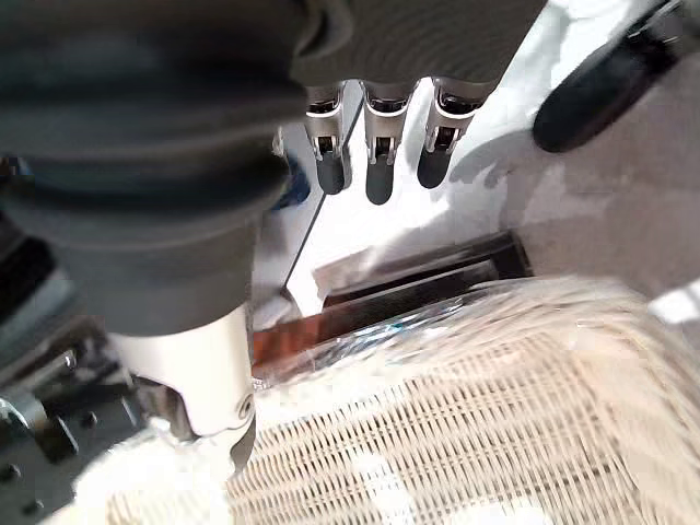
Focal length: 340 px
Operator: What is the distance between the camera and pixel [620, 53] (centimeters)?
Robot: 35.7 centimeters
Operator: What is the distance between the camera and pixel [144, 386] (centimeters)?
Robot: 7.9 centimeters
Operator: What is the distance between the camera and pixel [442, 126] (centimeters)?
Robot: 14.3 centimeters
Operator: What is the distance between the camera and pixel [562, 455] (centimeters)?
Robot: 21.8 centimeters
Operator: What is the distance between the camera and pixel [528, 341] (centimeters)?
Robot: 21.8 centimeters
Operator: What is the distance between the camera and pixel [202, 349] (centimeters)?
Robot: 7.7 centimeters
